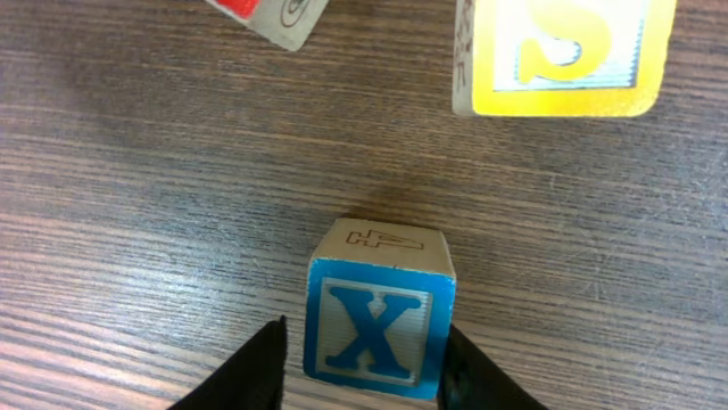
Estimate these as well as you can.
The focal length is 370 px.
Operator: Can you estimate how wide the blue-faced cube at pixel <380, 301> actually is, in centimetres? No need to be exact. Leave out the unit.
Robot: 3
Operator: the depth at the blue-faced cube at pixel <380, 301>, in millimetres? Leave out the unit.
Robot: 78
